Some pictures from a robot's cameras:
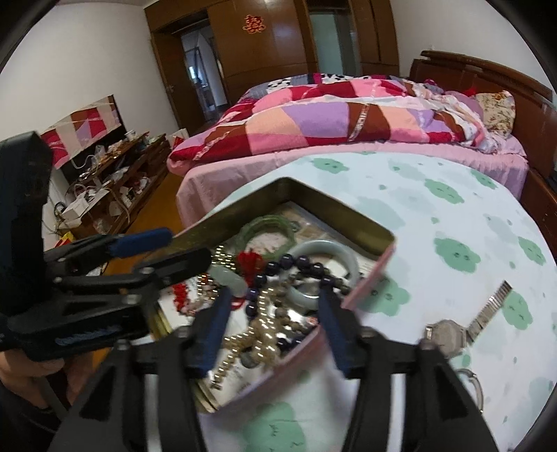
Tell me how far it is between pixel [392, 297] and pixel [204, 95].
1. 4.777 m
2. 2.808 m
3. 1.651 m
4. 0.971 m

1. 4.777 m

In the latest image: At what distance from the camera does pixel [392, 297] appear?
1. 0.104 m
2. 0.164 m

2. 0.164 m

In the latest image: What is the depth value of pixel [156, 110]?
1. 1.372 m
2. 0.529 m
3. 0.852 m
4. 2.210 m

4. 2.210 m

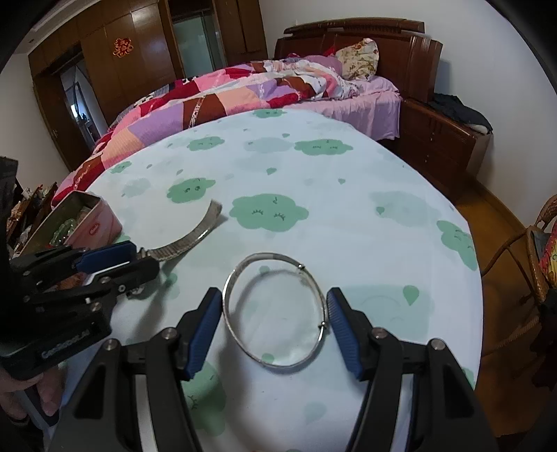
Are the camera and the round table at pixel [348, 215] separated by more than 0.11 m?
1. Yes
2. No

1. Yes

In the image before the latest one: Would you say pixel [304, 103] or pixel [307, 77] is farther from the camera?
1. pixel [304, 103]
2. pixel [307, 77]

2. pixel [307, 77]

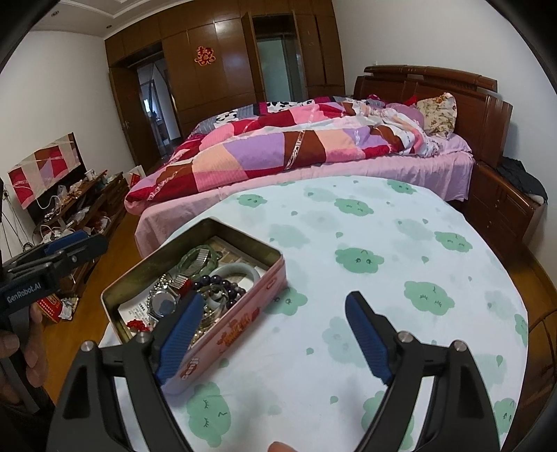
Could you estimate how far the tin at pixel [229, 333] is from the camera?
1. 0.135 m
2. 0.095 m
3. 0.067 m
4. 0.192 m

4. 0.192 m

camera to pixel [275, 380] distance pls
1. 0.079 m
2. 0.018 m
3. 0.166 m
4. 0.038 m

3. 0.166 m

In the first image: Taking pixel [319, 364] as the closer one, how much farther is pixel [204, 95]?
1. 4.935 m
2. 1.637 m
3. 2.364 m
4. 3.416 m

4. 3.416 m

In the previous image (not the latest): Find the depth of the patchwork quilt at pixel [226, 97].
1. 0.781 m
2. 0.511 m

1. 0.781 m

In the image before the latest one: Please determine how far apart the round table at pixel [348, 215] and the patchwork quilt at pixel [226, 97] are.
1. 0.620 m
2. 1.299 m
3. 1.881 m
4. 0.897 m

4. 0.897 m

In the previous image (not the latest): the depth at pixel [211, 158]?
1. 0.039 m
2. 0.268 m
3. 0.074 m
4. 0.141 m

2. 0.268 m

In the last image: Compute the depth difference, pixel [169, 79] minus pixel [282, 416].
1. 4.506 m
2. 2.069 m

2. 2.069 m

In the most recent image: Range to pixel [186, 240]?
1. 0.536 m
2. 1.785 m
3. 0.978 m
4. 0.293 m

4. 0.293 m

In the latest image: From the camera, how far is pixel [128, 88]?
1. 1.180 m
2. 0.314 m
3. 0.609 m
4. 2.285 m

4. 2.285 m

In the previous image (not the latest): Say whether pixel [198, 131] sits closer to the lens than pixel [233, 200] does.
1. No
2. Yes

1. No

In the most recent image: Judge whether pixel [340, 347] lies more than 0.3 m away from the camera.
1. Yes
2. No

2. No

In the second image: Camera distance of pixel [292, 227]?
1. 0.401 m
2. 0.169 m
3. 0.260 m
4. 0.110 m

2. 0.169 m

